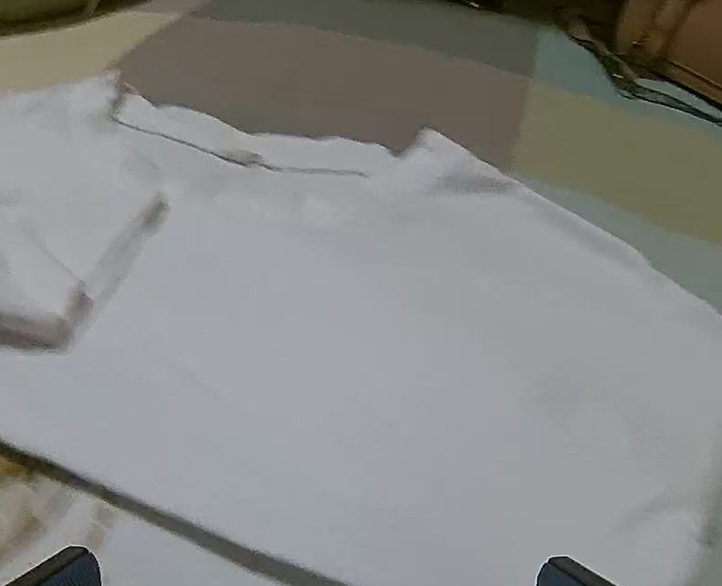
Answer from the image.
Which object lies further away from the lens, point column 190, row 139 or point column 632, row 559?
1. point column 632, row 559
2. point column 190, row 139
2.
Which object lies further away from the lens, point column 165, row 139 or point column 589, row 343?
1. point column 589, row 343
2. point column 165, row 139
2.
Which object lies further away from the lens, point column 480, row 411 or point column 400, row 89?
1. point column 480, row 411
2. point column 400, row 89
2.
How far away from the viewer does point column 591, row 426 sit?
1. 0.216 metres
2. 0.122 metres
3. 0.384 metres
1.
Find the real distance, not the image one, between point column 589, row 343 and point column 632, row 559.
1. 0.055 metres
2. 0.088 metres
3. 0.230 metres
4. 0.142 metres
2.
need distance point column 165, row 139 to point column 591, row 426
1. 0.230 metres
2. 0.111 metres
1.
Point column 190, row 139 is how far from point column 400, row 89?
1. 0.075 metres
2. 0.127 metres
2.
